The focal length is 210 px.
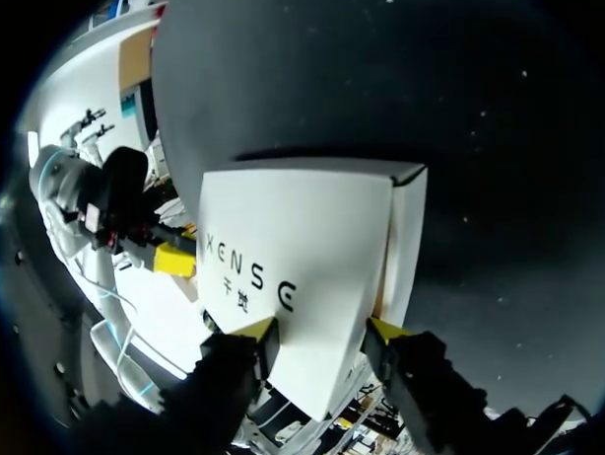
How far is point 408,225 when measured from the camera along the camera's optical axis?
0.079 meters

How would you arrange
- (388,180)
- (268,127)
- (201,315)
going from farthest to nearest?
(201,315), (268,127), (388,180)

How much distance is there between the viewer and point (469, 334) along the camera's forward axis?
9.9 cm

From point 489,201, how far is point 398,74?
7.4 centimetres

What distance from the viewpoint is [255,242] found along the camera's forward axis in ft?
0.407

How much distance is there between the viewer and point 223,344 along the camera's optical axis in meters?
0.069

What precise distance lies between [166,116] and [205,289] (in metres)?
0.459

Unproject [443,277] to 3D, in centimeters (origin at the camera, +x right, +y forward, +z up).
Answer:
(8.7, 10.3, -3.0)

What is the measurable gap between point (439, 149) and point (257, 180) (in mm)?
102

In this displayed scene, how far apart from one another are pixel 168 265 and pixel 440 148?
0.709 feet

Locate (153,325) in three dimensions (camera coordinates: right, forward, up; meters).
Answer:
(-2.716, 2.658, -1.650)

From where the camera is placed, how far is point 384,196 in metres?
0.072

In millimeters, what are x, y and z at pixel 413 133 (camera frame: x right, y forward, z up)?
(52, 82, 47)

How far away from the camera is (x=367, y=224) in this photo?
0.255ft

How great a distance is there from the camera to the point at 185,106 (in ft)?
0.857

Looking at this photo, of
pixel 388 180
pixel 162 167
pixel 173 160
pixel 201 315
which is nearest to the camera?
pixel 388 180

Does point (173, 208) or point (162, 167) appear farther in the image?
point (162, 167)

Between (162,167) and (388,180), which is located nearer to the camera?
(388,180)

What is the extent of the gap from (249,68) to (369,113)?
0.116 metres

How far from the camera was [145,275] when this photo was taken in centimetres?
264.9

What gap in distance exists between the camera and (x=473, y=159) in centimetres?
6.5

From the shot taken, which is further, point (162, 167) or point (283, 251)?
point (162, 167)

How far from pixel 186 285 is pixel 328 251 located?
382.7cm
